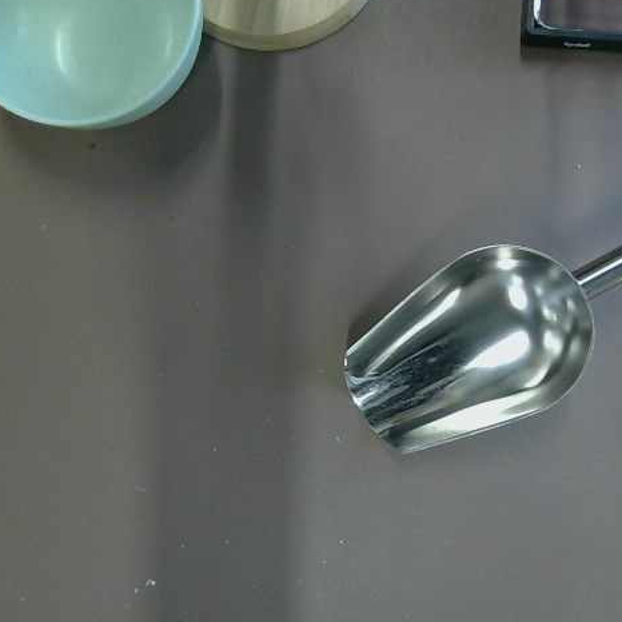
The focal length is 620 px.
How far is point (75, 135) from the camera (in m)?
0.379
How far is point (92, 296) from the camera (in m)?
0.378
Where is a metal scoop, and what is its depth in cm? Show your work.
Location: (487, 345)
Opposite edges: (509, 245), (587, 362)
Apparent span = sqrt((587 - 509)^2 + (362 - 245)^2) = 141 px
True span ≈ 7.7 cm
Depth = focal length * true span / apparent span = 620 * 7.7 / 141 = 33.9 cm
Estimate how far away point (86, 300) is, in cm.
37.7
